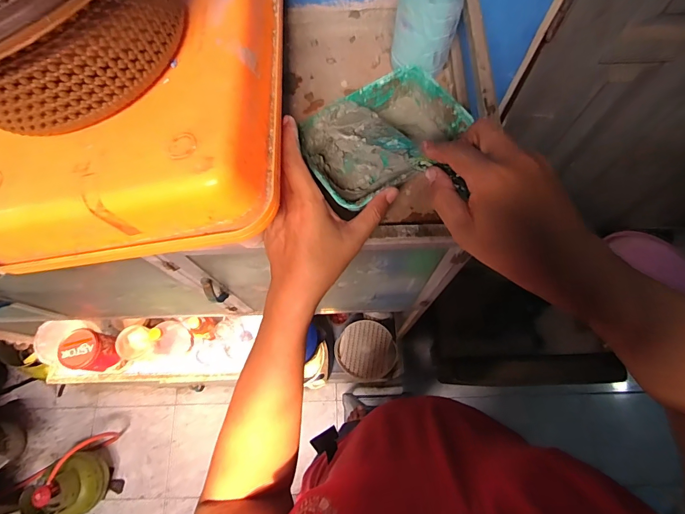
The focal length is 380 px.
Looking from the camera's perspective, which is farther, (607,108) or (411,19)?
(607,108)

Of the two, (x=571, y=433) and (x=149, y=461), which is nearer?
(x=571, y=433)

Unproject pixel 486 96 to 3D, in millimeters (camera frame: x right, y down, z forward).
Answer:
(137, -152, 360)

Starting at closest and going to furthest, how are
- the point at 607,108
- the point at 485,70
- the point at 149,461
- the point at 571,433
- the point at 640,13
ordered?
the point at 485,70 → the point at 640,13 → the point at 607,108 → the point at 571,433 → the point at 149,461

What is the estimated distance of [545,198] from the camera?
0.251 meters

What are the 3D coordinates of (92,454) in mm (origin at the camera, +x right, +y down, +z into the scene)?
(-1156, 910, 1747)

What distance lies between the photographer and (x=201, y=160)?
0.848ft

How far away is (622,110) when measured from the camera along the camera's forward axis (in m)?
0.716

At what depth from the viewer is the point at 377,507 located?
29.4cm

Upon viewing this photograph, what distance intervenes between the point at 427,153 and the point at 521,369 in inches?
48.46

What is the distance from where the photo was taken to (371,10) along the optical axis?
1.593ft

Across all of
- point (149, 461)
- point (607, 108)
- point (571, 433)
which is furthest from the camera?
point (149, 461)

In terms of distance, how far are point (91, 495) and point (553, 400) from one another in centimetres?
201.4

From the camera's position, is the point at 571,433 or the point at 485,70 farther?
the point at 571,433

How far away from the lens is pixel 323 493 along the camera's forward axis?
1.070 ft

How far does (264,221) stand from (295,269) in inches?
2.46

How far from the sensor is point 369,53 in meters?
0.479

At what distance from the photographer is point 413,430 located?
421mm

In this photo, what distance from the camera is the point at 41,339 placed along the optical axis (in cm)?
105.2

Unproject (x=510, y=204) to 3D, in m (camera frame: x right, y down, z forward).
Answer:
(0.110, -0.034, 0.248)

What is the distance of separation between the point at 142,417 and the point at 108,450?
0.648ft

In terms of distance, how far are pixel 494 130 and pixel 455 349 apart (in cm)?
108.5

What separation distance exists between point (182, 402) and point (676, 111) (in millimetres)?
2109
